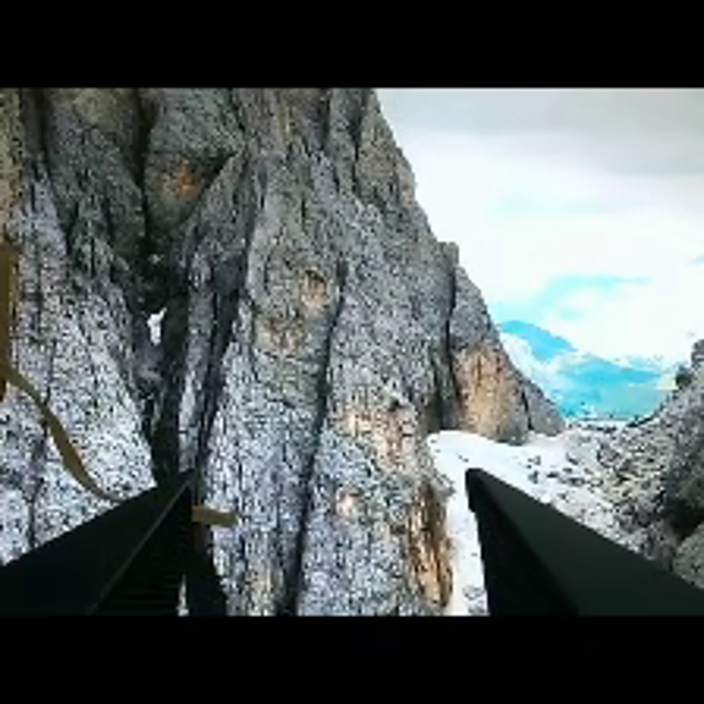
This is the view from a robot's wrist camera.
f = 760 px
Estimate the camera's range to the surface at (686, 146). Tell me briefly.

Estimated at 65.0 centimeters.

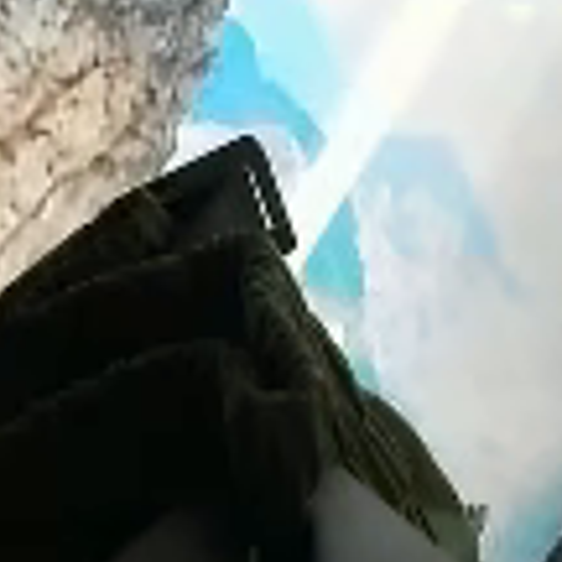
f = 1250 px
Estimate the camera's range to the surface at (429, 382). Tell me briefly.

Estimated at 40.8 centimeters.

